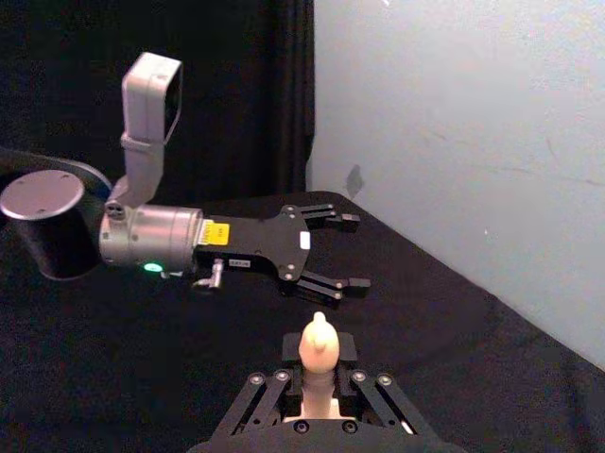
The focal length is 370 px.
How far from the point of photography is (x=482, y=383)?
1.181 ft

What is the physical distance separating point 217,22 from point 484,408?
0.84 m

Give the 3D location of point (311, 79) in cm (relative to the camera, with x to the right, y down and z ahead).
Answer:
(2.5, -34.3, 86.4)

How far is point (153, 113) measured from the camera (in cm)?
21.4

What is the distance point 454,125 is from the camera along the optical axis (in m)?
0.52

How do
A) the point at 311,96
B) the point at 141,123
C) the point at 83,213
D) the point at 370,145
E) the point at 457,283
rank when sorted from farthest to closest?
the point at 311,96 → the point at 370,145 → the point at 457,283 → the point at 83,213 → the point at 141,123

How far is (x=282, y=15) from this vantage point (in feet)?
2.68

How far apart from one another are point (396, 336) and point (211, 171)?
665 mm

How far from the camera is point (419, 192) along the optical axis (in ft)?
1.98

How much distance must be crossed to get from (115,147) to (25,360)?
22.88 inches

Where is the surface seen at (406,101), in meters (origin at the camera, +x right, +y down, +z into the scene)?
(0.170, -0.202, 0.597)

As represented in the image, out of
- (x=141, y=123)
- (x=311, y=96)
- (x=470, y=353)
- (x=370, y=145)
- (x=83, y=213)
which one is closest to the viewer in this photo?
(x=141, y=123)

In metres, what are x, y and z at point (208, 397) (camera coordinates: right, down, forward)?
(-0.084, 0.157, 0.339)

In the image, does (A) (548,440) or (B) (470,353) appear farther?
(B) (470,353)

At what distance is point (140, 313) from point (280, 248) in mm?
234

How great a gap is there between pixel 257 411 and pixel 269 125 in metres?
0.87

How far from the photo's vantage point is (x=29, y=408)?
1.055ft

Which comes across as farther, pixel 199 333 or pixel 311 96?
pixel 311 96

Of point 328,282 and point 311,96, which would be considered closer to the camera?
point 328,282

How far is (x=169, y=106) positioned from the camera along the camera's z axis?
22.6 cm

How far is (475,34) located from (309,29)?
18.19 inches

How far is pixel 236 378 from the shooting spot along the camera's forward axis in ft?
1.18

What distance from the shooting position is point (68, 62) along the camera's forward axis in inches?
29.44
